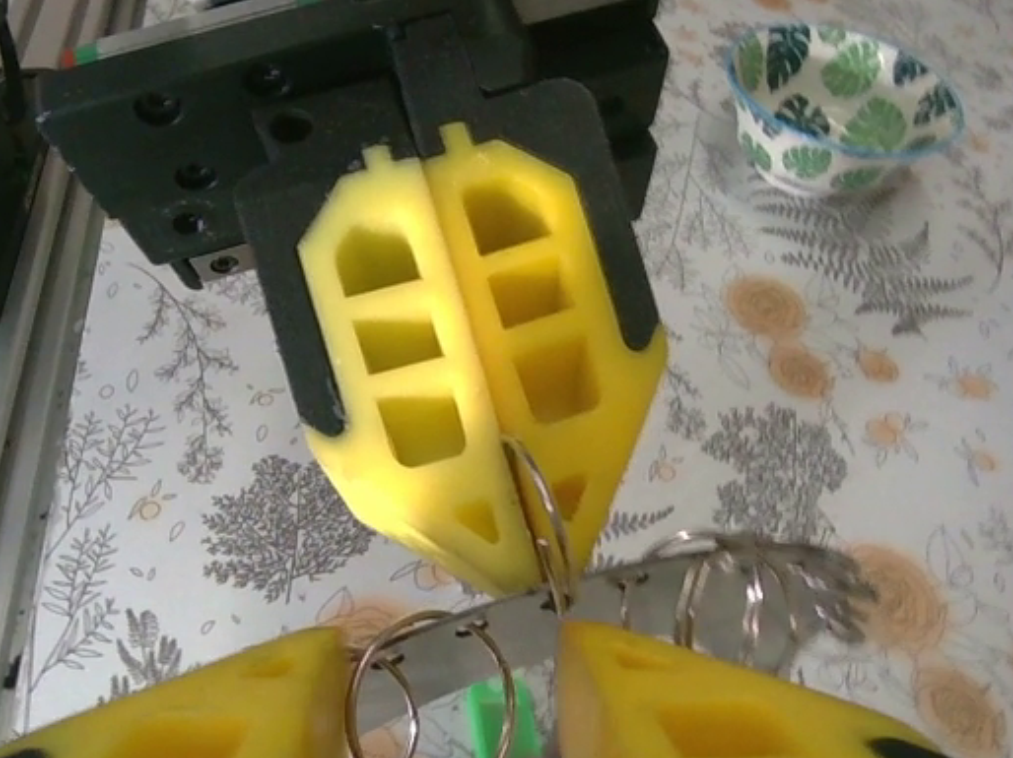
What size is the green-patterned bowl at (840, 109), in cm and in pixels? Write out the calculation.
Physical size ≈ 11.8 cm
Edge pixels: (738, 109), (962, 109)
Size in the image = 962 − 738 = 224 px
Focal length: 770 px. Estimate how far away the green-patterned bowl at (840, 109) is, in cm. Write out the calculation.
Depth = focal length × physical size ÷ size in the image = 770 × 11.8 ÷ 224 = 40.6 cm
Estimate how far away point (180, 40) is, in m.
0.112
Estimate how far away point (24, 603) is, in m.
0.274
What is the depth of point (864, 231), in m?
0.415
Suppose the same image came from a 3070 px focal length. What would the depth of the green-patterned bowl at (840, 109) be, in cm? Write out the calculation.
Depth = focal length × physical size ÷ size in the image = 3070 × 11.8 ÷ 224 = 161.7 cm
